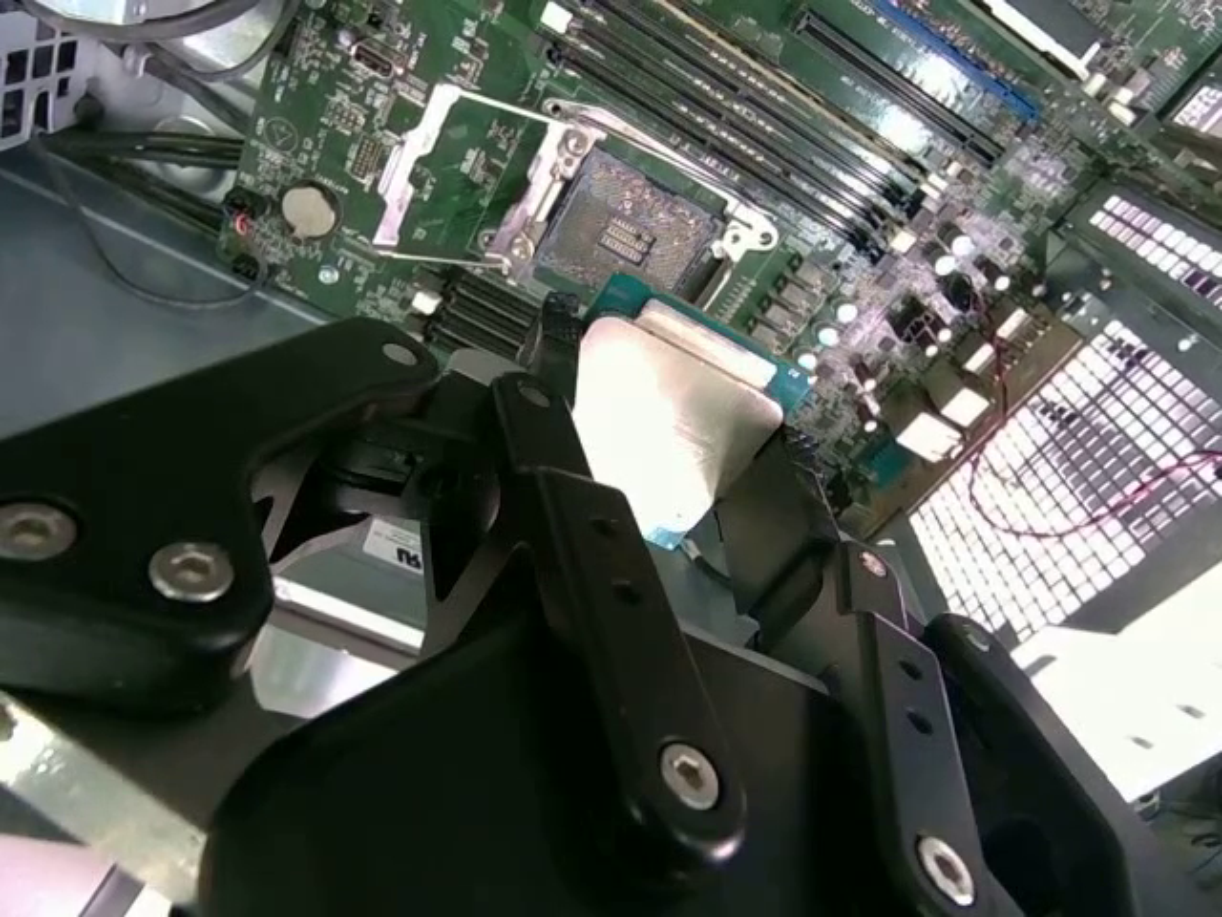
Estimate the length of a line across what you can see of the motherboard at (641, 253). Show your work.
Real size ≈ 33.0 cm
Endpoints: (224, 253), (1045, 253)
Size in pixels = 1045 - 224 = 821 px
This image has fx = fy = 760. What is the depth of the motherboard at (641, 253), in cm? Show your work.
Distance from the camera = focal length * real size / size in pixels = 760 * 33.0 / 821 = 30.5 cm
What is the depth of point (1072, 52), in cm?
19.9
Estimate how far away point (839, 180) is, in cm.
28.3
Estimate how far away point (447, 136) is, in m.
0.279
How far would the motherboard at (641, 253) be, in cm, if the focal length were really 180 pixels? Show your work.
Distance from the camera = focal length * real size / size in pixels = 180 * 33.0 / 821 = 7.2 cm
